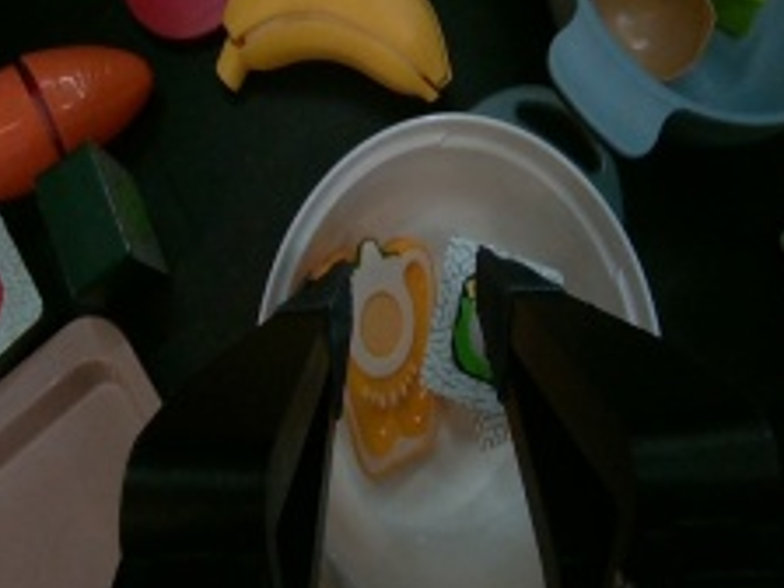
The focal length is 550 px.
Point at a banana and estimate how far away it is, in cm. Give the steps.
Location: (306, 1)
Edges: (224, 12), (437, 24)
Size in the image = √((437 - 224)² + (24 - 12)²) = 213 px
Real size ≈ 8.5 cm
Depth = focal length × real size / size in the image = 550 × 8.5 / 213 = 21.9 cm
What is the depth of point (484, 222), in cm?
20.4
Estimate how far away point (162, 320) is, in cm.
22.1
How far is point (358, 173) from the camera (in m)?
0.176
